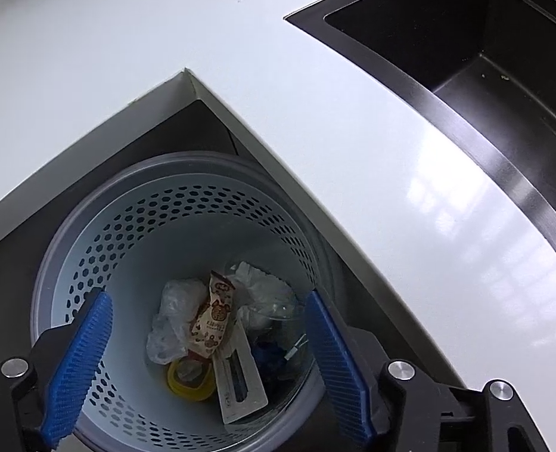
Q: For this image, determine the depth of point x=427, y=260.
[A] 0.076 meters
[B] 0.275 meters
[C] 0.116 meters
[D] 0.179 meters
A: [D] 0.179 meters
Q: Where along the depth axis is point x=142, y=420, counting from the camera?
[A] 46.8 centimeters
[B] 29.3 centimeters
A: [B] 29.3 centimeters
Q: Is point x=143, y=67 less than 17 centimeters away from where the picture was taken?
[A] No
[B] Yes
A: [A] No
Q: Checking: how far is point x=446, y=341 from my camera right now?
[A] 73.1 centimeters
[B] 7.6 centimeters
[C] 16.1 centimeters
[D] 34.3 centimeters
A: [C] 16.1 centimeters
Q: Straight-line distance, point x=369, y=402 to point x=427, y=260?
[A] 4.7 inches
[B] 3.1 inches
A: [A] 4.7 inches
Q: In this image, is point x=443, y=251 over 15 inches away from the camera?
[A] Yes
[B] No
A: [B] No
